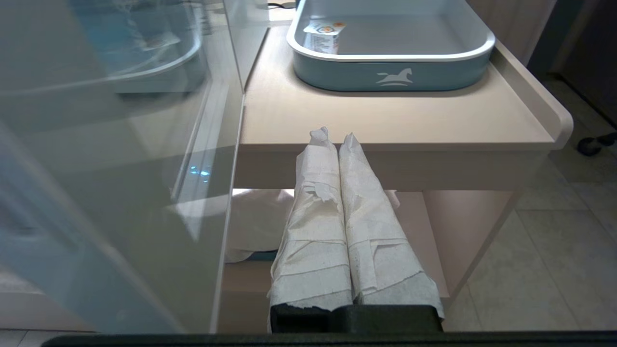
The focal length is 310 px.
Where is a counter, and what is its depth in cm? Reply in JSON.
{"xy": [395, 121], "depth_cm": 45.9}
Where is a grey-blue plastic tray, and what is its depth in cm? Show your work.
Location: (391, 72)
Edges: (289, 46), (493, 46)
Apparent span = 493 − 289 = 204 px
Actual span ≈ 32.5 cm
Distance = focal length × actual span ÷ apparent span = 310 × 32.5 ÷ 204 = 49.4 cm
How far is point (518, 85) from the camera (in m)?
0.489
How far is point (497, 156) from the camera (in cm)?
44.0
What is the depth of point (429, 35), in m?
0.666
